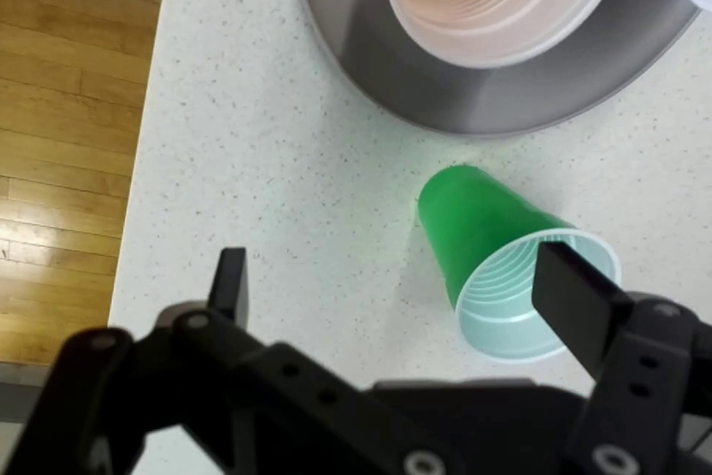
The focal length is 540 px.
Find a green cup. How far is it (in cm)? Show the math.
Location: (486, 228)
Edges: (463, 335), (536, 209)
Size in the image = sqrt((536 - 463)^2 + (335 - 209)^2) = 146 px
True size ≈ 8.4 cm
Depth = focal length * true size / size in the image = 540 * 8.4 / 146 = 31.1 cm
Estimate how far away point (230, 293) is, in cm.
13.0
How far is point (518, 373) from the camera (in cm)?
47.8
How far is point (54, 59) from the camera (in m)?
1.115
